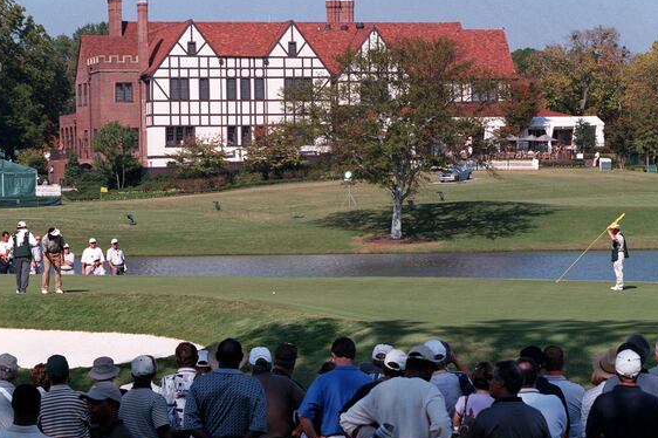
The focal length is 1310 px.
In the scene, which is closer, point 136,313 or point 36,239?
point 136,313

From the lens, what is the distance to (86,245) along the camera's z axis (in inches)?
2340

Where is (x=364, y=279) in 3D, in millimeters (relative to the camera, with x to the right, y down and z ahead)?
(977, 1650, 35819)

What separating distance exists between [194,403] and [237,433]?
44cm

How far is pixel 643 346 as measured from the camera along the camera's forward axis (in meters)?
13.1

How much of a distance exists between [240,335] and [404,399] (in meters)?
14.1

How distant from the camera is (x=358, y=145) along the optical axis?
60043mm

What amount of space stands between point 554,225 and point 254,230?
14.5m

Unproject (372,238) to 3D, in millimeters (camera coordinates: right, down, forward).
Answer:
(2047, 901, 61045)

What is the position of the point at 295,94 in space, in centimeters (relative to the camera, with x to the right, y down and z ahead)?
(-159, -594, 6237)

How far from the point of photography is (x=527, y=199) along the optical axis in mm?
76199

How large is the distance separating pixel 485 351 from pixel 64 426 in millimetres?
8624

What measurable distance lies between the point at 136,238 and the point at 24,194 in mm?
19903

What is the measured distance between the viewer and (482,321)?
2319cm

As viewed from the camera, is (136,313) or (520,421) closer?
(520,421)

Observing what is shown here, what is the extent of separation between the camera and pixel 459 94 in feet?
203

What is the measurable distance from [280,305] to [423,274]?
22.0 meters

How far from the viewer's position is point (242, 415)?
11.1 metres

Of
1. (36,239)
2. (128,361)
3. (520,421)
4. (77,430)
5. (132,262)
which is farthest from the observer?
(132,262)

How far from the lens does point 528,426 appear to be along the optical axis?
9.69m

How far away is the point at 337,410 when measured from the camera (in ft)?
36.8

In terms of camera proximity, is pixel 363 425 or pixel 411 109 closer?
pixel 363 425

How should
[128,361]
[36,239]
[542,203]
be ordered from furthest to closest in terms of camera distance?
[542,203], [36,239], [128,361]
